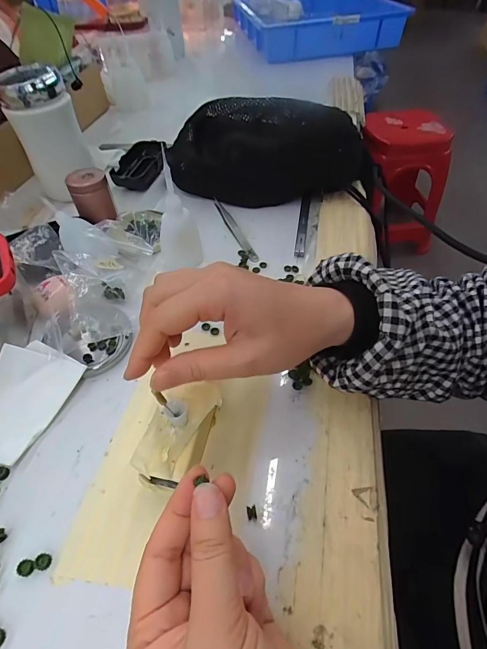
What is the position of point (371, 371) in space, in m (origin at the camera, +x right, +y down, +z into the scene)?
(0.084, 0.030, 0.233)

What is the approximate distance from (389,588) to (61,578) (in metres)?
0.197

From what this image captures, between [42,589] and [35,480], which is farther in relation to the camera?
[35,480]

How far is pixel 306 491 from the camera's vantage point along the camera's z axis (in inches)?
9.56

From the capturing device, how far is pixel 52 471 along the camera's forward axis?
10.18 inches

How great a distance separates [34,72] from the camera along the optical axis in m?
0.405

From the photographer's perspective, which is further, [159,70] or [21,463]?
[159,70]

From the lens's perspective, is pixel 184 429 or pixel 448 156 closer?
pixel 184 429

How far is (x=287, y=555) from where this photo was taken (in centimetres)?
22.0

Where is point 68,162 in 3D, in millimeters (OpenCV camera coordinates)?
(-229, -212, 467)

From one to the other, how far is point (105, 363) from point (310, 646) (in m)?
0.246

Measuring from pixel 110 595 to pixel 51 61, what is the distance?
27.88 inches

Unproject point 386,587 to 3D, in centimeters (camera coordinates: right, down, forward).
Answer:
(8.5, 15.6, 21.1)

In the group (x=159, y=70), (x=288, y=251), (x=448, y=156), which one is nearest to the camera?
(x=288, y=251)

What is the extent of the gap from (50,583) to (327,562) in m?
0.168

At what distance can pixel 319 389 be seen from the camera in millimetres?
291

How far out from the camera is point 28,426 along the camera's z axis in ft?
0.903

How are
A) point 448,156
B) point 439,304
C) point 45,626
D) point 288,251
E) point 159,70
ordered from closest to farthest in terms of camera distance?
point 45,626, point 439,304, point 288,251, point 159,70, point 448,156

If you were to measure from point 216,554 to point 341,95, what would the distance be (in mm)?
922

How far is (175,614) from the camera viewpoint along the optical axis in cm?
16.2

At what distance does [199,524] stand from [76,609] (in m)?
0.112

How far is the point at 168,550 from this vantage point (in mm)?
174

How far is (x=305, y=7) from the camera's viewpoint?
1068 mm
